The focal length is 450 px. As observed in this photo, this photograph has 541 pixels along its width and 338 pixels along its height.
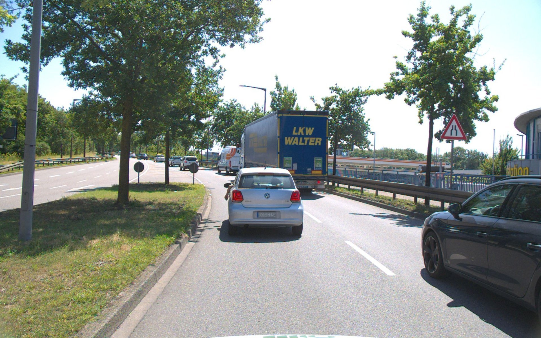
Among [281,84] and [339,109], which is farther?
[281,84]

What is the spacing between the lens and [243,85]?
151ft

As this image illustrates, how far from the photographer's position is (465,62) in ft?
48.0

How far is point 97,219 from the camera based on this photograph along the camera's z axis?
10.9 meters

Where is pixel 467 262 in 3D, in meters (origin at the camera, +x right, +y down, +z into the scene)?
(2.32, 1.11, 5.47)

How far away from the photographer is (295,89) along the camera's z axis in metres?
40.5

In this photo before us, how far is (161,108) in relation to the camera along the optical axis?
14495mm

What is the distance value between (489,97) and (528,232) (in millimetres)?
13297

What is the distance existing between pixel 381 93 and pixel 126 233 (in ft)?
37.3

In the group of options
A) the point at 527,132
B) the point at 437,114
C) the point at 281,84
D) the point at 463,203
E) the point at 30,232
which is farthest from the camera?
the point at 281,84

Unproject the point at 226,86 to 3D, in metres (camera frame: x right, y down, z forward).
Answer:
(-3.00, -4.67, 27.96)

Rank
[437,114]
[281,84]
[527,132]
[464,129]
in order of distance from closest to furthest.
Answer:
1. [464,129]
2. [437,114]
3. [527,132]
4. [281,84]

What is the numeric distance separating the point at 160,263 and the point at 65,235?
3111 mm

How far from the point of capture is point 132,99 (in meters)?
14.1

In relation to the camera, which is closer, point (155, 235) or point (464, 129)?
point (155, 235)

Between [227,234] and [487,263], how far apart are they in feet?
19.7

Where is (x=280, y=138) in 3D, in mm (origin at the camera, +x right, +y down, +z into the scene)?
(257, -1280, 21978)

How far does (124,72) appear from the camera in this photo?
38.1 ft

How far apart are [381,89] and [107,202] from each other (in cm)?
1047

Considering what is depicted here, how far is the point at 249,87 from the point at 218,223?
3583 centimetres

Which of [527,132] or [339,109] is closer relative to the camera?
[339,109]

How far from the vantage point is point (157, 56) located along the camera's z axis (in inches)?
461

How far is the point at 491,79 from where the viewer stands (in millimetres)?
15529
